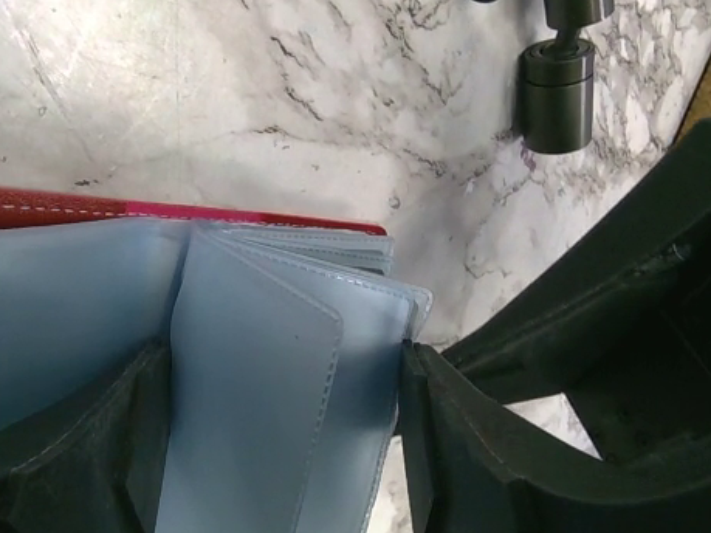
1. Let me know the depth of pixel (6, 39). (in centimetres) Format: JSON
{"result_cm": 10.3}
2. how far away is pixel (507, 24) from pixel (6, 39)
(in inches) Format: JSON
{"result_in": 7.3}
